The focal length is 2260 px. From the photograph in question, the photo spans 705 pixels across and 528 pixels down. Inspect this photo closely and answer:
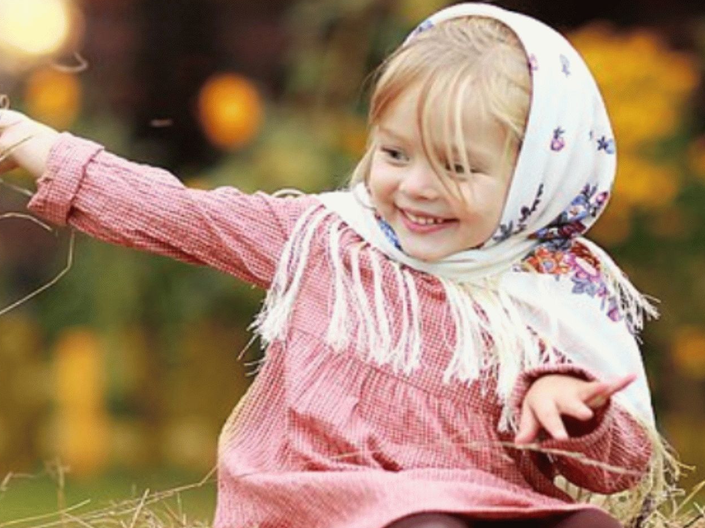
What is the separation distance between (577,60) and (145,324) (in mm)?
5441

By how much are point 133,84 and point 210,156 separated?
483mm

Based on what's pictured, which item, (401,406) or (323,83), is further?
(323,83)

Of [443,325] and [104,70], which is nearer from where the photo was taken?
[443,325]

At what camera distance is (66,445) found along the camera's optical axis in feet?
27.3

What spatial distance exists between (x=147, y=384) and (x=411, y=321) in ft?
17.8

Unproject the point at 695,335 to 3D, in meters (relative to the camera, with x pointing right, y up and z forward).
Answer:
(1.18, -0.25, 7.77)

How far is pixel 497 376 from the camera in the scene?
3098 mm

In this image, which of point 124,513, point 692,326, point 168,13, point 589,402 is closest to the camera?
point 589,402

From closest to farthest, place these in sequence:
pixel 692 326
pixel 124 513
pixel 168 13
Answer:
pixel 124 513 < pixel 692 326 < pixel 168 13

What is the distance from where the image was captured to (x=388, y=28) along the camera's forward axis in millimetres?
8265

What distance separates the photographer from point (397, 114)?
306 cm

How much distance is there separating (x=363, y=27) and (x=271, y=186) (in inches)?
43.5

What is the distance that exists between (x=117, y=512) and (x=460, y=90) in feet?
3.33

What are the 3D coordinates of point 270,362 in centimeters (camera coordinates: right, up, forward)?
(-12, -14, 323)

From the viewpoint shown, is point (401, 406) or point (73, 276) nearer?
point (401, 406)

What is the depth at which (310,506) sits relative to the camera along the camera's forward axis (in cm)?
300

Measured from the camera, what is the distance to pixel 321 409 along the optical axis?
3093mm

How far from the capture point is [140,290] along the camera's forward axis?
8.31 m

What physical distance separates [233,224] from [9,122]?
36 centimetres

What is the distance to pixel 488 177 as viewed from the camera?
10.0 feet

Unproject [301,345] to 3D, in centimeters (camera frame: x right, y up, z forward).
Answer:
(-7, -11, 317)

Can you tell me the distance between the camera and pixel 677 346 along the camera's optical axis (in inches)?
306
